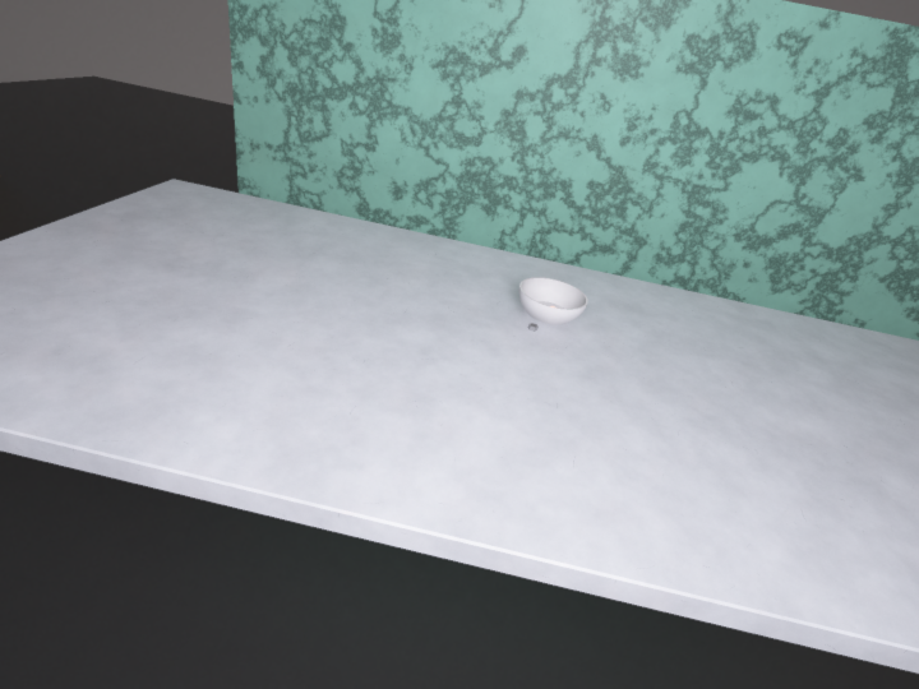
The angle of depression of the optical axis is 31 deg.
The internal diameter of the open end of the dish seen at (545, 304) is 0.103 m.
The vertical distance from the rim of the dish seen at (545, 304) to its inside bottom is 0.034 m.
